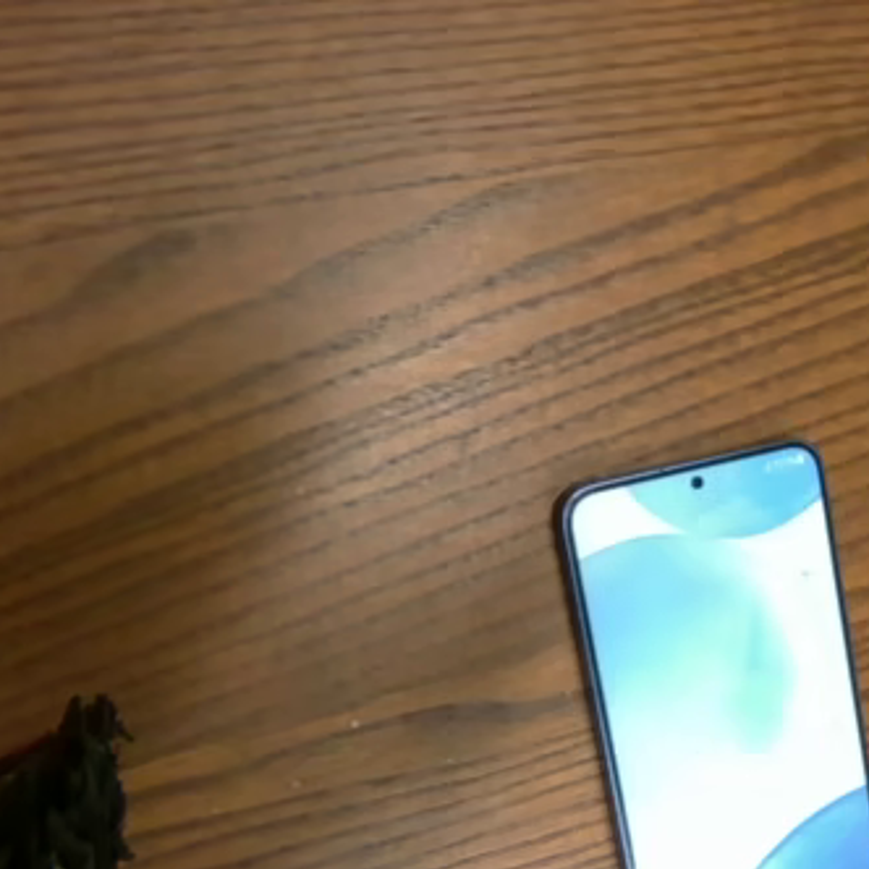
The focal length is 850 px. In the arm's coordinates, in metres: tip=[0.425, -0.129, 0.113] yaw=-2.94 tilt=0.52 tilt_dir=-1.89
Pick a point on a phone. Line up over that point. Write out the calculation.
Phone: pixel (697, 540)
Where the gripper would land: (396, 601)
Offset right in the picture ≈ 0.078 m
Offset up in the picture ≈ 0.016 m
Picture right, in the arm's axes = (cos(yaw), sin(yaw)) = (cos(-2.94), sin(-2.94)) = (-0.980, -0.200)
Picture up, in the arm's axes = (-sin(yaw), cos(yaw)) = (0.200, -0.980)
Move = offset right × picture right + offset up × picture up = 0.078 × (-0.980, -0.200) + 0.016 × (0.200, -0.980) = (-0.073, -0.031) m
New position = tip + move = (0.425, -0.129) + (-0.073, -0.031) = (0.352, -0.160) m
Length of the move = √((-0.073)² + (-0.031)²) = 0.079 m
Lined up before the move (within 0.02 m)? 0.079 ≥ 0.02, so no
